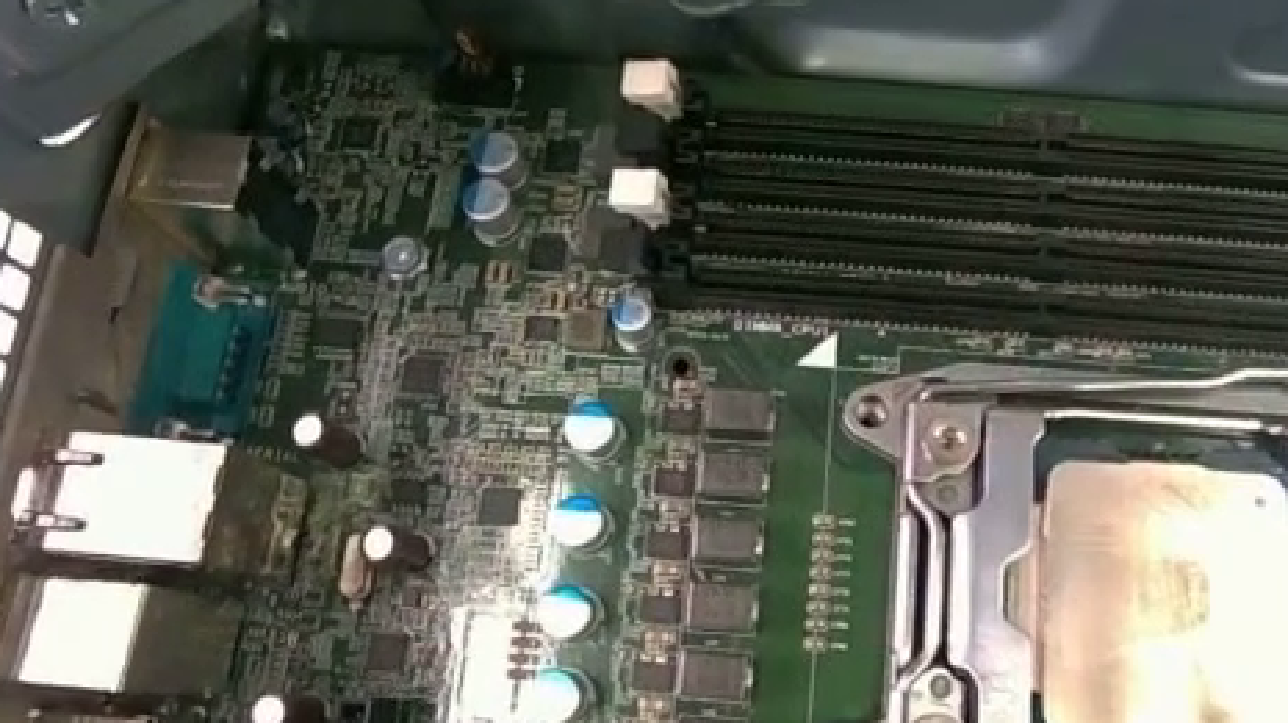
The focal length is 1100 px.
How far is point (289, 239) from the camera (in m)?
0.184
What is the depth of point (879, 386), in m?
0.182
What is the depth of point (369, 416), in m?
0.181
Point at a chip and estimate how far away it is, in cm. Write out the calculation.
Pixel: (716, 605)
Opposite edges: (688, 606), (757, 606)
Apparent size = 757 - 688 = 69 px
Physical size ≈ 1.1 cm
Distance from the camera = focal length * physical size / apparent size = 1100 * 1.1 / 69 = 17.5 cm
